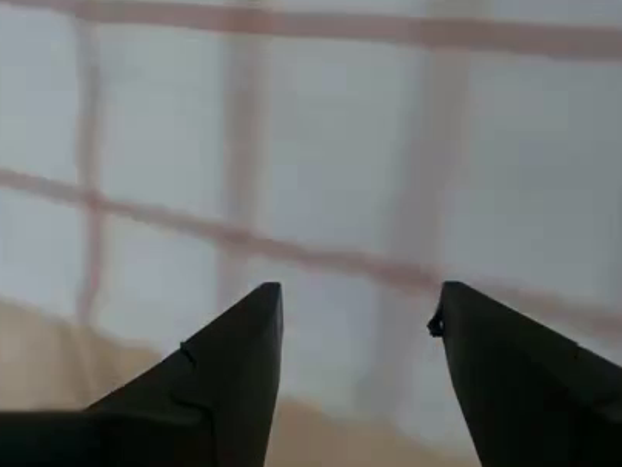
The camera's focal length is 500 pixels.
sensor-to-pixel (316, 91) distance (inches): 5
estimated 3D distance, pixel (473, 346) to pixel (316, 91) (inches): 3
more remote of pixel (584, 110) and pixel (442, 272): pixel (442, 272)
